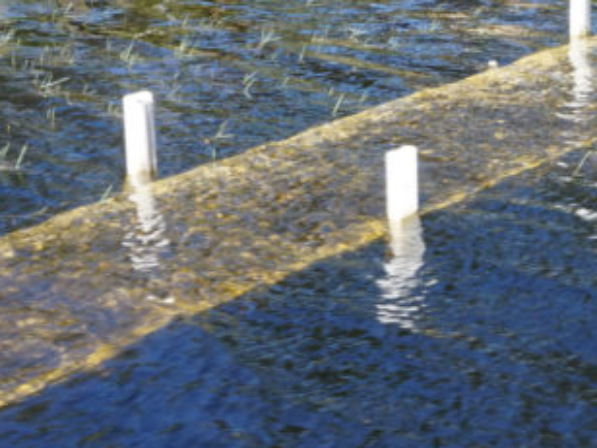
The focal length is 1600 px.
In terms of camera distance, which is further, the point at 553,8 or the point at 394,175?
the point at 553,8

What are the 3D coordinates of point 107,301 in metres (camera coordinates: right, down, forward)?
(-1.06, 0.43, 9.09)

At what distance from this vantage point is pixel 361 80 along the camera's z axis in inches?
549

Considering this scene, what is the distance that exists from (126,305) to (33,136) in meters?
3.83

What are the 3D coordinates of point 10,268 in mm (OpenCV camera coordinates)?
(-1683, 259, 9633)

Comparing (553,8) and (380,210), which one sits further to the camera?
(553,8)

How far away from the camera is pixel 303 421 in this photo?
7684 mm

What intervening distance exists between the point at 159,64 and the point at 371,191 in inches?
176

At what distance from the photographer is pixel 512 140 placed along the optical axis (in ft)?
38.8

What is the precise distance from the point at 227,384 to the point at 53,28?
906 centimetres

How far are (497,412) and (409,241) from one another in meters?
2.32

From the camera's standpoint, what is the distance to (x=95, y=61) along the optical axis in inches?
587

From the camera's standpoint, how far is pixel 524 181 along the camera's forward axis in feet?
35.8

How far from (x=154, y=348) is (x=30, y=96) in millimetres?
5715

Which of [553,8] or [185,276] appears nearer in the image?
[185,276]

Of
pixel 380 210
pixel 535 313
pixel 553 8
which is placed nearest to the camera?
pixel 535 313

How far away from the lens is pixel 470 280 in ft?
30.4

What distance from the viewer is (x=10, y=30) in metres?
16.3

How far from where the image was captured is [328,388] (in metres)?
7.99

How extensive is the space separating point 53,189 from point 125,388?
3402 mm

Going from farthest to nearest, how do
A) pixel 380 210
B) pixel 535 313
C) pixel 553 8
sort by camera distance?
1. pixel 553 8
2. pixel 380 210
3. pixel 535 313

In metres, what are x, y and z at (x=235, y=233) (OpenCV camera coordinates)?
(-0.39, 0.06, 10.07)

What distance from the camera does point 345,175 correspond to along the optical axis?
11.2 meters
